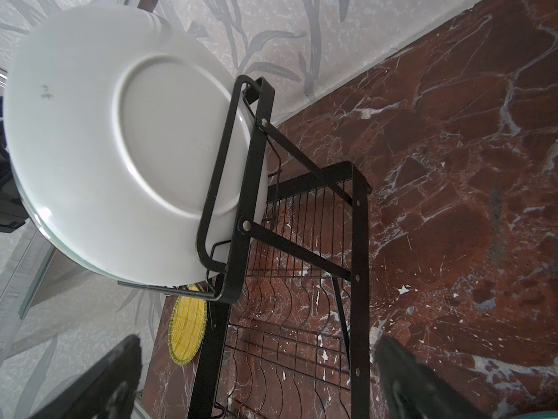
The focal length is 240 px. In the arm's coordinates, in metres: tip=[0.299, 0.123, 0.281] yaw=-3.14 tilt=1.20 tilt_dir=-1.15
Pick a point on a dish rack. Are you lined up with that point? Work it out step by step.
Dish rack: at (314, 357)
Going straight down, the gripper lands at: (438, 361)
Error right in the picture ≈ -0.159 m
Error up in the picture ≈ 0.006 m
Picture right, in the arm's axes = (cos(yaw), sin(yaw)) = (cos(-3.14), sin(-3.14)) = (-1.000, -0.002)
Picture up, in the arm's axes = (-sin(yaw), cos(yaw)) = (0.002, -1.000)
Move = error right × picture right + error up × picture up = -0.159 × (-1.000, -0.002) + 0.006 × (0.002, -1.000) = (0.159, -0.006) m
Goal = tip + move = (0.299, 0.123) + (0.159, -0.006) = (0.458, 0.117) m
Distance to move = √(0.159² + (-0.006)²) = 0.159 m
Lined up (within 0.02 m)? 0.159 ≥ 0.02, so no
